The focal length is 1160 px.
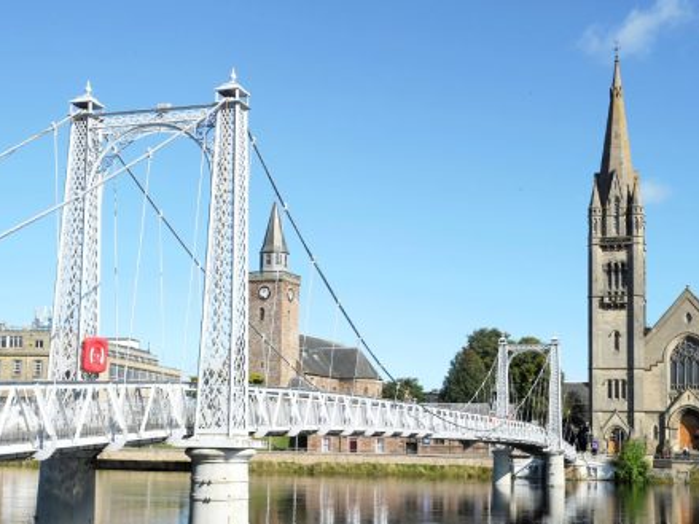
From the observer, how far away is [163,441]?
3034 cm

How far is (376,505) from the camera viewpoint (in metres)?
64.7

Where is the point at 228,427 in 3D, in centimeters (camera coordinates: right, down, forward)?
(-319, 437, 3058)

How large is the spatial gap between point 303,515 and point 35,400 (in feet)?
110

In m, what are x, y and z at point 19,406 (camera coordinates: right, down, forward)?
(-6.73, 2.96, 23.63)

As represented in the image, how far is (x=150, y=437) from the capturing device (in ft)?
94.9

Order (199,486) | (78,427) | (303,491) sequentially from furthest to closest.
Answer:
(303,491)
(199,486)
(78,427)

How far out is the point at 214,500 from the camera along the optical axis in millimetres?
30106

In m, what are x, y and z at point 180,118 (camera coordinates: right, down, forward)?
(-4.73, -4.01, 32.45)

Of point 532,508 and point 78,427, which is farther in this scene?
point 532,508

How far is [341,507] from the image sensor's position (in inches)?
2462

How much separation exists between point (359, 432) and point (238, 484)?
1244cm

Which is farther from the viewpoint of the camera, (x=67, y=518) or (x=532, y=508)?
(x=532, y=508)

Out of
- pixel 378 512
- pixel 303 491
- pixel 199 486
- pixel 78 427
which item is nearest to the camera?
pixel 78 427

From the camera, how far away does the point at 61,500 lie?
103 ft

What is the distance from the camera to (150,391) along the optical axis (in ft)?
97.2

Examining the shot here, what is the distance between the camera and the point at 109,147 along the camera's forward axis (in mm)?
33056

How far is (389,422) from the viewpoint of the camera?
47394mm

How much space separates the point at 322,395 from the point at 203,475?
9.80 m

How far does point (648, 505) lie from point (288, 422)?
38043 millimetres

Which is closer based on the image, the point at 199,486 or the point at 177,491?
the point at 199,486

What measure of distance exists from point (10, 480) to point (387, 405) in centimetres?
4026

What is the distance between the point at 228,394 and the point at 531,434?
156 feet
